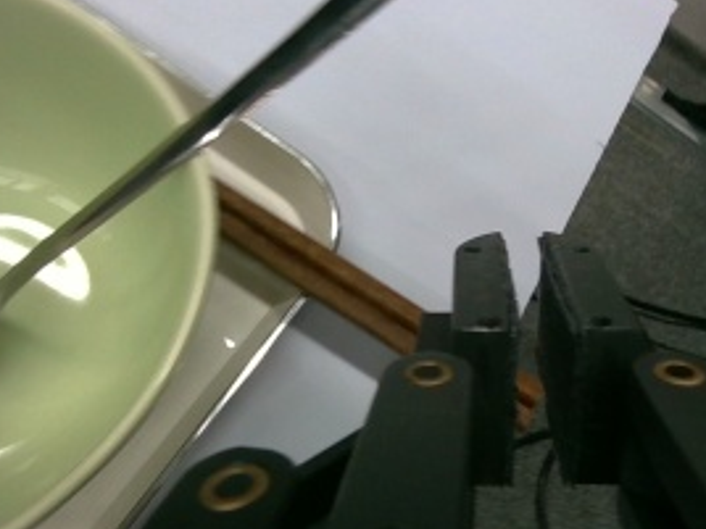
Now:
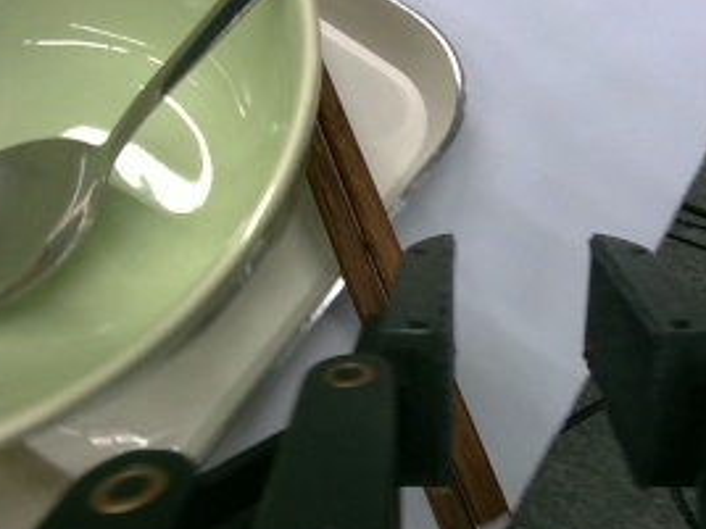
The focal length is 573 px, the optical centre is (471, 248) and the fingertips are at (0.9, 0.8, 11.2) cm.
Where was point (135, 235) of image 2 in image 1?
[16, 363]
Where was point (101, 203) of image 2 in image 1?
out of view
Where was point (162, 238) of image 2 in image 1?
[45, 364]
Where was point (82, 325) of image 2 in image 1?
out of view
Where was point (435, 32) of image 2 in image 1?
[312, 167]
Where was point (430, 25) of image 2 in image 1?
[308, 160]
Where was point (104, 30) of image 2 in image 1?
out of view
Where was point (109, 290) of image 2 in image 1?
out of view
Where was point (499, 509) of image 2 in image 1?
out of view
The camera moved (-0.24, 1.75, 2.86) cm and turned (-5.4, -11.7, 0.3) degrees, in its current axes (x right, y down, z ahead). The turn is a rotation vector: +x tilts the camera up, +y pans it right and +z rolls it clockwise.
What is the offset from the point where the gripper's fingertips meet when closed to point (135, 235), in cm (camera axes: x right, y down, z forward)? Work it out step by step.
Same point in image 1: (16, 363)
Lens distortion: small
Corrected for the turn = (16, 363) rotated by (5.4, 11.7, -0.3) degrees = (187, 299)
Shift in y = 299 − 235 = 64 px
Pixels from centre = 299 − 248 = 51 px
Depth = (focal length × move down − pixels from centre × move ahead) ÷ shift = (573 × 1.75 − 51 × 2.86) ÷ 64 = (1002.75 − 145.86) ÷ 64 = 856.89 ÷ 64 = 13.4 cm
Right of the camera = (x − centre x) × depth ÷ focal length = (135 − 471) × 13.4 ÷ 573 = -7.9 cm
Down from the camera = (y − centre y) × depth ÷ focal length = (235 − 248) × 13.4 ÷ 573 = -0.3 cm
From the fingertips = (right, down, depth) − fingertips = (-7.9, -0.3, 13.4) − (0.9, 0.8, 11.2) = (-8.8, -1.1, 2.2) cm
Is that point where the fingertips would close? no
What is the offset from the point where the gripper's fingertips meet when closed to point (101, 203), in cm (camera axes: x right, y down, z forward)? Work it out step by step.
Same point in image 1: out of view, so can't triangulate
Depth ≈ 13.2 cm
Right of the camera = (x − centre x) × depth ÷ focal length = (101 − 471) × 13.2 ÷ 573 = -8.5 cm
Down from the camera = (y − centre y) × depth ÷ focal length = (203 − 248) × 13.2 ÷ 573 = -1.0 cm
From the fingertips = (right, down, depth) − fingertips = (-8.5, -1.0, 13.2) − (0.9, 0.8, 11.2) = (-9.4, -1.8, 2.0) cm
Is that point where the fingertips would close? no
